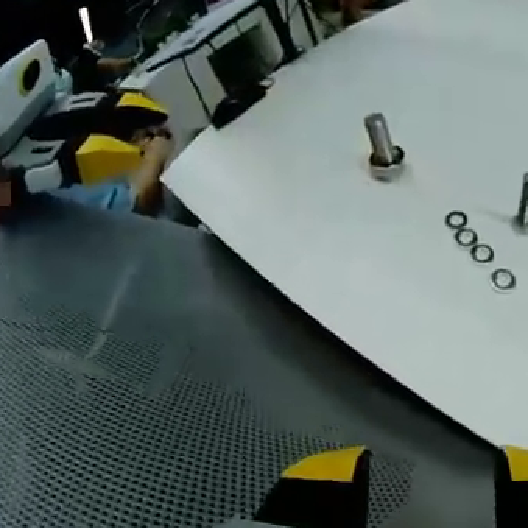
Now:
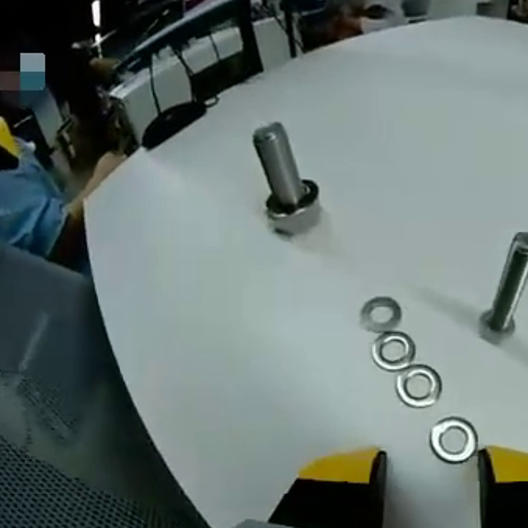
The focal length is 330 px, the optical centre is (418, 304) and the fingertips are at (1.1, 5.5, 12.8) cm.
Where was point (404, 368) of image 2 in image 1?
[471, 246]
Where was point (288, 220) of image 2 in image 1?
[387, 171]
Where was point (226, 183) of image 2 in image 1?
[319, 147]
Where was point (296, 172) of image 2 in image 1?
[390, 142]
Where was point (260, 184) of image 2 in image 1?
[363, 149]
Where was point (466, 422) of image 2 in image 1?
[510, 272]
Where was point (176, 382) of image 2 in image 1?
[326, 276]
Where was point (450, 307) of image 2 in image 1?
[497, 214]
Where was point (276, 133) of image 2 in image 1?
[380, 120]
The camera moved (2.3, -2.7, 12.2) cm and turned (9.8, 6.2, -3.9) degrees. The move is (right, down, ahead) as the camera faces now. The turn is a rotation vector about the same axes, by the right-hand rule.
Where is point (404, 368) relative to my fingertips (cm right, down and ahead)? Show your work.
In image 1: (471, 246)
Lens distortion: small
Without the rotation = (471, 246) rotated by (-9.8, -6.2, 3.9) degrees = (436, 306)
Parallax in y = 306 - 368 = -62 px
Pixels from centre = 306 - 304 = 2 px
Depth = (focal length · move down - pixels from centre · move ahead) / parallax = (330 · (-2.7) - 2 · 12.2) / (-62) = (-891 - 24.4) / (-62) = -915.4 / (-62) = 14.8 cm
Right of the camera = (x - centre x) · depth / focal length = (404 - 418) · 14.8 / 330 = -0.6 cm
Down from the camera = (y - centre y) · depth / focal length = (368 - 304) · 14.8 / 330 = 2.9 cm
Offset = (right, down, depth) - fingertips = (-0.6, 2.9, 14.8) - (1.1, 5.5, 12.8) = (-1.7, -2.6, 2.0) cm
Between the fingers? no
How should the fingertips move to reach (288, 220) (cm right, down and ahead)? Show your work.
In image 1: (387, 171)
Lens distortion: too large to triangulate
Estimated depth ≈ 18.3 cm
Right of the camera ≈ -7.8 cm
Down from the camera ≈ -5.1 cm
Offset = (right, down, depth) - fingertips = (-7.8, -5.1, 18.3) - (1.1, 5.5, 12.8) = (-8.9, -10.6, 5.5) cm
Between the fingers? no
